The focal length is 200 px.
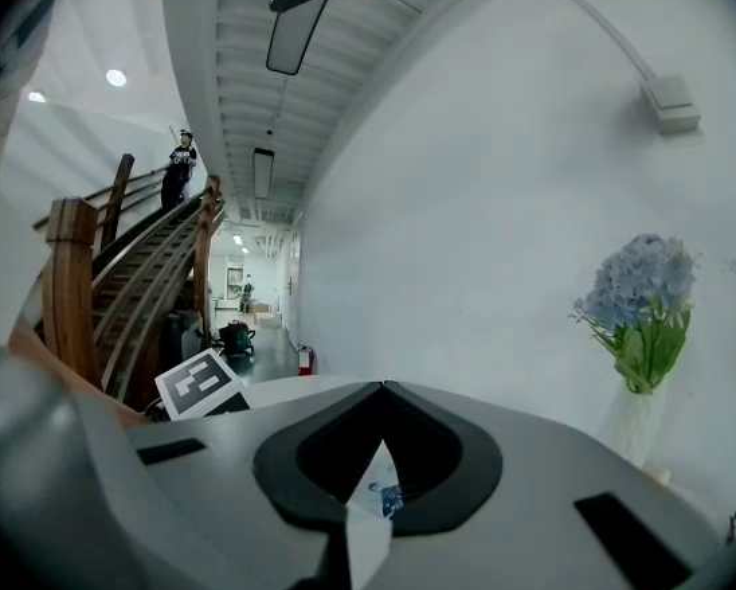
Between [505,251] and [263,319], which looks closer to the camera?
[505,251]

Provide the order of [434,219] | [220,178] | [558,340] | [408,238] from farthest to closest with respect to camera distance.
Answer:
[220,178] > [408,238] > [434,219] > [558,340]

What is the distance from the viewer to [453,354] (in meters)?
0.51

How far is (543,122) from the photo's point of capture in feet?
0.83

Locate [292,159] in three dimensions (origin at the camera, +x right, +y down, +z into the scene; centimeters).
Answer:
(-98.4, -169.5, 219.7)

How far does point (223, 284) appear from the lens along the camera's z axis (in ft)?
12.39

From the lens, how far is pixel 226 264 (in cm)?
376.0

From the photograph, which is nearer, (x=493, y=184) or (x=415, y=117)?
(x=493, y=184)

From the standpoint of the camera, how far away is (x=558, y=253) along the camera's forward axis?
28.0 cm

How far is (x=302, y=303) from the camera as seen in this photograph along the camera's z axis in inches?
96.20

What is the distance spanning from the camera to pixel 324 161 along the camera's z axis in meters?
1.85

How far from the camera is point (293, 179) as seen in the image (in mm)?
2753

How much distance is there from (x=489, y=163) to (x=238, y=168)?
3.21 meters

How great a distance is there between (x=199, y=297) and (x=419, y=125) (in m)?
2.77

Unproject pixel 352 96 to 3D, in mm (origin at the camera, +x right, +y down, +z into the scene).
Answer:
(-155, -1602, 1229)

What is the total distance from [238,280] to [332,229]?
3.46 meters

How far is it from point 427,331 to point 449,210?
0.36m

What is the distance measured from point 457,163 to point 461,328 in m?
0.46

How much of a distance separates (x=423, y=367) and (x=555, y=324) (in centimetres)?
40.4

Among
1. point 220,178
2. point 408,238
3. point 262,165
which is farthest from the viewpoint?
point 220,178

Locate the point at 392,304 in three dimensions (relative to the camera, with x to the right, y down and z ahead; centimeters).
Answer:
(9.5, 3.7, 77.4)

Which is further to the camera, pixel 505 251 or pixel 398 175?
pixel 398 175

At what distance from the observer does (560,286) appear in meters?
0.28
